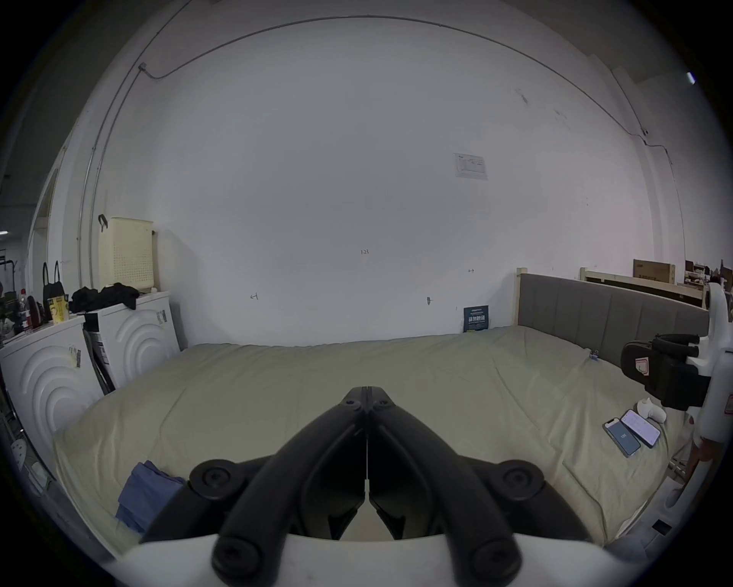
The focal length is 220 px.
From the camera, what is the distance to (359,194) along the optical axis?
107.6cm

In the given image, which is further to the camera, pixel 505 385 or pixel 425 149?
pixel 425 149

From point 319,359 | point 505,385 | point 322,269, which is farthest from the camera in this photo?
point 322,269

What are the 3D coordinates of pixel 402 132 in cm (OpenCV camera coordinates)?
(20.5, -93.8, 102.1)

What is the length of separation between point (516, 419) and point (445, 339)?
62.9 cm

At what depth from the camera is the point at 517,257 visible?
1.153 meters

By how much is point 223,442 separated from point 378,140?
1.464 m

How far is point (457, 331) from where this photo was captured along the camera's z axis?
47.56 inches

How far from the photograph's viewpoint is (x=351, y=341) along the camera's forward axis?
118.7cm

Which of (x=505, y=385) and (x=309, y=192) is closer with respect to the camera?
(x=505, y=385)

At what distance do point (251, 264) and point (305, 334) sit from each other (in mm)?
503

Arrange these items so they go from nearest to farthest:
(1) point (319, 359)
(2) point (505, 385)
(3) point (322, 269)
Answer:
(2) point (505, 385) < (1) point (319, 359) < (3) point (322, 269)

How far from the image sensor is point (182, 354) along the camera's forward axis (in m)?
0.880

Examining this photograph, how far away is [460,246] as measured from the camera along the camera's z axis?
3.728ft

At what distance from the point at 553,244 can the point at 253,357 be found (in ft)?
6.545

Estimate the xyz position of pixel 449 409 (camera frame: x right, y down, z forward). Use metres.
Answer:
(0.231, 0.318, 0.520)

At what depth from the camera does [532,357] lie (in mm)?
686

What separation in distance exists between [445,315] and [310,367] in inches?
31.16

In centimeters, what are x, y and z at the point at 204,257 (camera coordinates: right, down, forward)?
(-100.1, -22.6, 108.6)

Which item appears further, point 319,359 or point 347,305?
point 347,305

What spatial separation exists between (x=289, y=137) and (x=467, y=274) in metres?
1.326

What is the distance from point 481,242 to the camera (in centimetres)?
113.6

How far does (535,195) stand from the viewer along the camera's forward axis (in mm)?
1094
